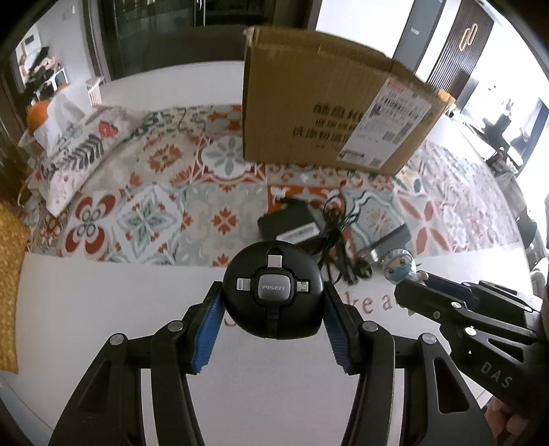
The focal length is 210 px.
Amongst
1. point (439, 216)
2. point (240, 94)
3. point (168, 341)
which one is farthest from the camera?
point (240, 94)

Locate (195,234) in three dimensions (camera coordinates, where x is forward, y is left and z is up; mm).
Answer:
(207, 79, -1)

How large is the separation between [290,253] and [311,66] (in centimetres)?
16.0

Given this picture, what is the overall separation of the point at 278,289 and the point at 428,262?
0.241 metres

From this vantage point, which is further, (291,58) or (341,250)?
(341,250)

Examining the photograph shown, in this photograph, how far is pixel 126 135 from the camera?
0.841ft

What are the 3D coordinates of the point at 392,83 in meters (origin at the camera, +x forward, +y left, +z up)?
(0.143, -0.118, 0.148)

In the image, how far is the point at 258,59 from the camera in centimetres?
13.3

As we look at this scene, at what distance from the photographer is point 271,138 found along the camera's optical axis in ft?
0.721

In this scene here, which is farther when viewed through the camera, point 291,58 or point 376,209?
point 376,209

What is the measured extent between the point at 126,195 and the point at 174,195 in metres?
0.070

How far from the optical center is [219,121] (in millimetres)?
296

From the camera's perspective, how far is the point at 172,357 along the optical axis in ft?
0.190

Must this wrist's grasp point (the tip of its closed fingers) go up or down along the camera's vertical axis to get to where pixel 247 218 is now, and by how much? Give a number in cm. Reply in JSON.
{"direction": "up", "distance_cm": 5.1}

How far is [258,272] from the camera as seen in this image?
104mm

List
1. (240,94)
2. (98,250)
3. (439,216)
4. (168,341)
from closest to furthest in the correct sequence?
(168,341) < (98,250) < (439,216) < (240,94)

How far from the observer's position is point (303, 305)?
10.1 centimetres

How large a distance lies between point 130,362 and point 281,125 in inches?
9.04

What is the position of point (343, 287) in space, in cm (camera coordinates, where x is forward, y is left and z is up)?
(19.9, -7.2, -5.5)

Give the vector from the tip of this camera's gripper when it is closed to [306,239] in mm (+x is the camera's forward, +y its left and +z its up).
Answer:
(52, -30, 30)

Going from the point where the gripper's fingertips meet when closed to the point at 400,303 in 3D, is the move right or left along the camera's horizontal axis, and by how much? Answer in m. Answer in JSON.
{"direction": "right", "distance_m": 0.089}

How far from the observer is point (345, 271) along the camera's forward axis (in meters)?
0.206

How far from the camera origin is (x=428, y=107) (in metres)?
0.158

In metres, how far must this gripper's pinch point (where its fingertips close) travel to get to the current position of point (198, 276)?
0.090

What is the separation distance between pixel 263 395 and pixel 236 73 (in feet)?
1.961

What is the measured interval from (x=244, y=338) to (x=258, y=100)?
0.220m

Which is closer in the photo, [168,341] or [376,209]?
[168,341]
